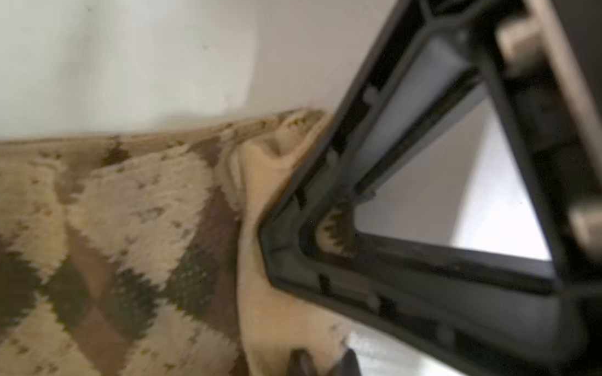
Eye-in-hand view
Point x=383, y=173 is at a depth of 8.2 cm.
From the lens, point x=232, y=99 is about 9.8 cm away.
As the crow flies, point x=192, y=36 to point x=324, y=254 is 6.1 cm.
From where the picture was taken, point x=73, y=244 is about 9.4 cm away.
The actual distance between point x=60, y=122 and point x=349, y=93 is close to 7.2 cm.
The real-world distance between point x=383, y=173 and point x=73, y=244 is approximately 7.7 cm.
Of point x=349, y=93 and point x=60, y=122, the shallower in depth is point x=349, y=93.
